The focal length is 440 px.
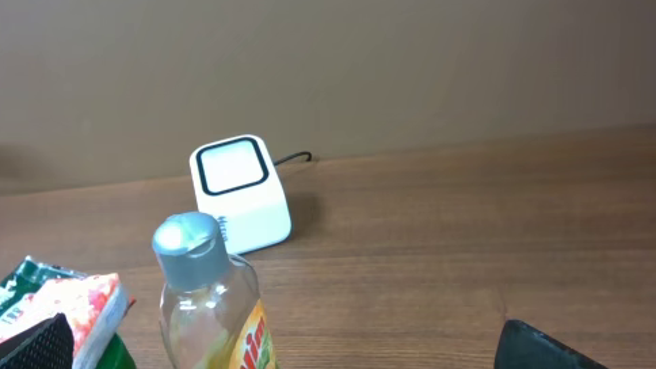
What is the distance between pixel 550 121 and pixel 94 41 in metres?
0.615

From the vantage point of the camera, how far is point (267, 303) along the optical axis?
388 millimetres

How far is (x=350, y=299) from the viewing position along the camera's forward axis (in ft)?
1.242

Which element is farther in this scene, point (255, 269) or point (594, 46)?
point (594, 46)

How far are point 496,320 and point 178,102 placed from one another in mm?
486

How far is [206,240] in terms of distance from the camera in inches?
7.02

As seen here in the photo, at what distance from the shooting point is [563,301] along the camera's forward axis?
1.136 ft

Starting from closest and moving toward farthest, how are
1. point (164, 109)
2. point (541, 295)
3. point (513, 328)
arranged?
1. point (513, 328)
2. point (541, 295)
3. point (164, 109)

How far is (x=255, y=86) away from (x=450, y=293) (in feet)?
1.216

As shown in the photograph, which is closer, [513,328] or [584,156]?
[513,328]

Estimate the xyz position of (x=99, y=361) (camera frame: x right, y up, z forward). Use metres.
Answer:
(-0.126, -0.098, 0.230)

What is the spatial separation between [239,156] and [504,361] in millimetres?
429

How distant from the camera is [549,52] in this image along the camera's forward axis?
1.775ft

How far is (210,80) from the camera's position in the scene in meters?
0.590

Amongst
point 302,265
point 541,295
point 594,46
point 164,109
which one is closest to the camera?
point 541,295

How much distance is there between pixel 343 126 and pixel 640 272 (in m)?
0.362

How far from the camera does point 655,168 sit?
49.1 cm

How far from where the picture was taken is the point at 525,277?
375 mm

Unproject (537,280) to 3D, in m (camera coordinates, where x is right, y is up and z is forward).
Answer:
(0.166, -0.077, 0.370)

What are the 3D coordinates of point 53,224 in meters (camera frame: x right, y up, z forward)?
(-0.392, -0.057, 0.590)

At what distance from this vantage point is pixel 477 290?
1.206 feet

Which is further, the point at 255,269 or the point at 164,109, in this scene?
the point at 164,109

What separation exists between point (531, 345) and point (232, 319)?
13.1cm
